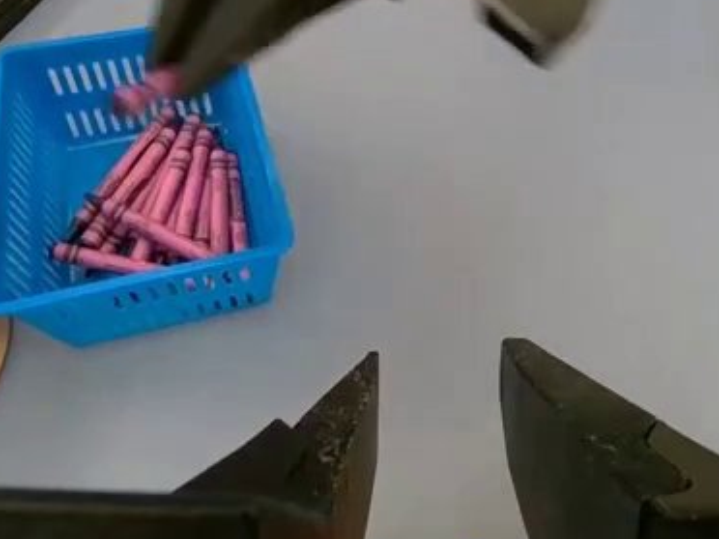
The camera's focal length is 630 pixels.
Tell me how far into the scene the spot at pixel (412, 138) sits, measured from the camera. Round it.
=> 14 inches or so.
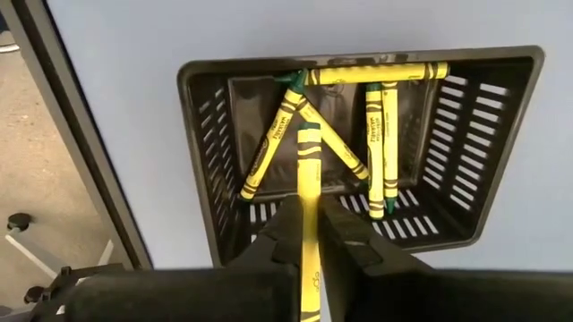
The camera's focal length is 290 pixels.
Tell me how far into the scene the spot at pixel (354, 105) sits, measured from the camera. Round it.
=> 7 inches or so.
